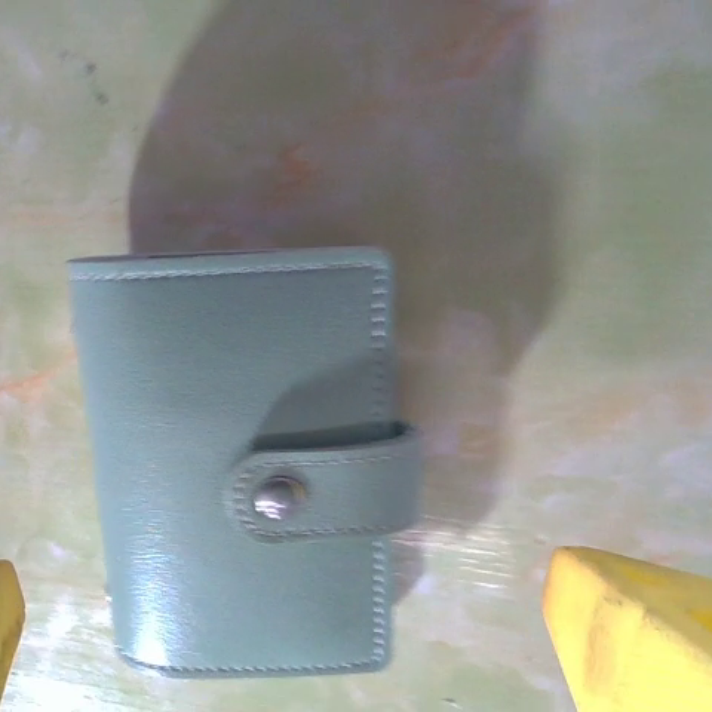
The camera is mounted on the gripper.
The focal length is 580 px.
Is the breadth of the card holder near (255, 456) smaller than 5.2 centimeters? no
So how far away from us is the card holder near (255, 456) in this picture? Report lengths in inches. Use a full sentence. The card holder near (255, 456) is at a depth of 4.9 inches.
